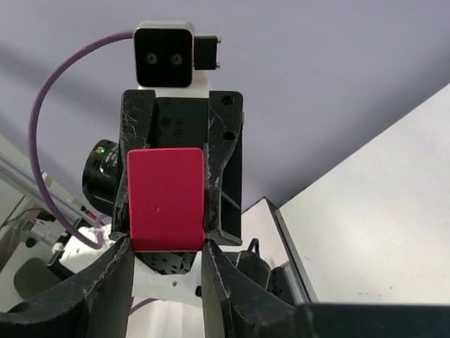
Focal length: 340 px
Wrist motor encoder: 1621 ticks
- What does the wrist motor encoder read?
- 1621 ticks
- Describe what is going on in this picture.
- A smooth red block is in the middle of the view, between dark gripper fingers at the bottom and another robot's black gripper behind it. That other robot has a small black and white device on top with a purple cable looping down to the left. Behind everything are a plain greyish wall and a white surface on the right.
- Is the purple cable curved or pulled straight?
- It is curved in a loop.
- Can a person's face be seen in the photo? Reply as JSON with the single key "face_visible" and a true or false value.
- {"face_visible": false}
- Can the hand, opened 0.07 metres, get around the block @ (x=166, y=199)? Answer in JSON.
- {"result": true}
